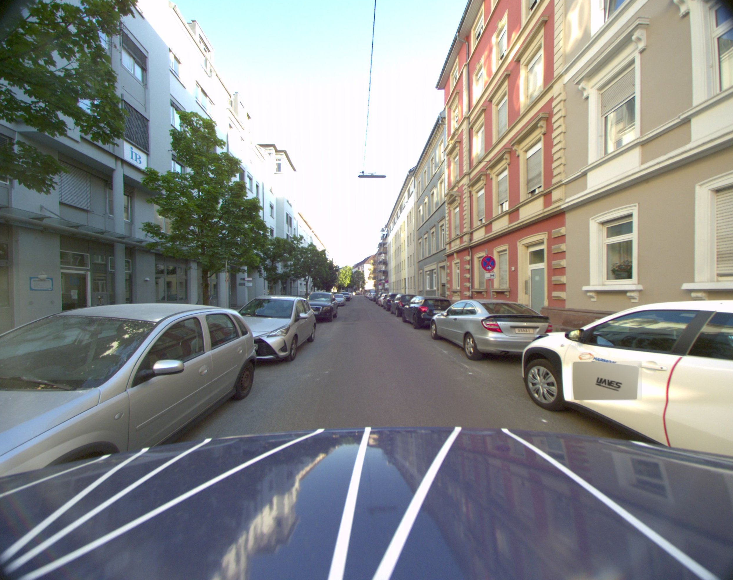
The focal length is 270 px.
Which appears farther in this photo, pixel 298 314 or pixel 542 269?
pixel 542 269

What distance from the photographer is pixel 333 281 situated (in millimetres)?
45432

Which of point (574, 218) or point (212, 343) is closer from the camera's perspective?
point (212, 343)

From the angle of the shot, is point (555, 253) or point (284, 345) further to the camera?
point (555, 253)

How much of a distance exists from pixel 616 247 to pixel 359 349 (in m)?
7.61

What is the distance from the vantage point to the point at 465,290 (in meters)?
16.6

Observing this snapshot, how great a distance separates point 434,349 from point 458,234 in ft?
40.3

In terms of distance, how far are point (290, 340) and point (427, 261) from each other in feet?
70.7

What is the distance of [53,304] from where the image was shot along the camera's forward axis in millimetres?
8701

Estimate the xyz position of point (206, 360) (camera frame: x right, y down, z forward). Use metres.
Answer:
(-1.93, 0.85, 3.22)

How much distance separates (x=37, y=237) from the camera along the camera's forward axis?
328 inches

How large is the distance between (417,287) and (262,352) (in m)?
26.2

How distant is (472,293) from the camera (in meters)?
15.9

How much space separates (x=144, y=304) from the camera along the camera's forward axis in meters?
12.3

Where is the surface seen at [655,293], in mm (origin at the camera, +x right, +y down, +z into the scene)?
(6665, 90, 6062)

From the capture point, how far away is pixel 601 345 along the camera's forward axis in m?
2.74

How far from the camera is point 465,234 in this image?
16.1 metres

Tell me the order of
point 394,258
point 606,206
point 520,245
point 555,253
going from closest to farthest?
point 606,206
point 555,253
point 520,245
point 394,258

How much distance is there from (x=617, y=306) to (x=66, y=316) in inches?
669

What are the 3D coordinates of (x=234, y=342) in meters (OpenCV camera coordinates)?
(-1.89, 0.75, 3.82)

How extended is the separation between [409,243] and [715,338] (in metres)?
33.7

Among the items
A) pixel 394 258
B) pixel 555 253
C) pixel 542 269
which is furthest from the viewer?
pixel 394 258

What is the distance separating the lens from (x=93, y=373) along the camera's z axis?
2170mm
